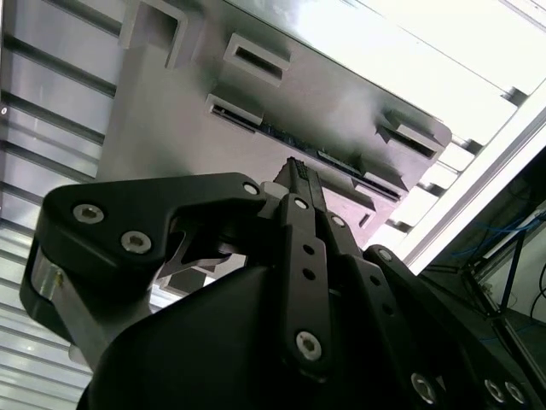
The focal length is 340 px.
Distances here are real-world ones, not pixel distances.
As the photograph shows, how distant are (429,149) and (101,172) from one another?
23.3cm

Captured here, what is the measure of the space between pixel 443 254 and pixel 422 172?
1224 mm

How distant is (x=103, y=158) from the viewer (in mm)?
251

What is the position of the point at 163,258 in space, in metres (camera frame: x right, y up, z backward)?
(-0.024, -0.013, -0.076)

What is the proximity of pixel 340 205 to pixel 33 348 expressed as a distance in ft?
1.29

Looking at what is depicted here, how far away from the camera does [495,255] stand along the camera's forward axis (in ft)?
3.79

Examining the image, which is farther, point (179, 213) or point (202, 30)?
point (202, 30)

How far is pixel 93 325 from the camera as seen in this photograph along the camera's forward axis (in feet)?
0.22

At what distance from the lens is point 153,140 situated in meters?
0.24

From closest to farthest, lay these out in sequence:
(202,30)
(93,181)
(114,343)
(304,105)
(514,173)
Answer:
(114,343) → (202,30) → (304,105) → (514,173) → (93,181)

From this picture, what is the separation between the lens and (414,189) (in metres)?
0.26

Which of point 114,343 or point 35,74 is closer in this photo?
point 114,343

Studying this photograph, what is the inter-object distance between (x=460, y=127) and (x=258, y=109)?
139 millimetres

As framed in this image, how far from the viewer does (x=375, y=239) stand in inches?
11.15

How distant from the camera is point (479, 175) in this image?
249mm

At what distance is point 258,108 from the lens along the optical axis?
0.717 ft

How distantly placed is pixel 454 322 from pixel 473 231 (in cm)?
135.7

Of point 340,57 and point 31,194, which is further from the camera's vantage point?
point 31,194

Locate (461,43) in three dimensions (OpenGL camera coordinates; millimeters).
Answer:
(115, 96, -202)

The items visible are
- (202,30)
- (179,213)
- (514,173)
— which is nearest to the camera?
(179,213)

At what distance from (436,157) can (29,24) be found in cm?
26.9

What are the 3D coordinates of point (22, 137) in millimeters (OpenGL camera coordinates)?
(-187, 49, -251)

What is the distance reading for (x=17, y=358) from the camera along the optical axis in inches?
15.82
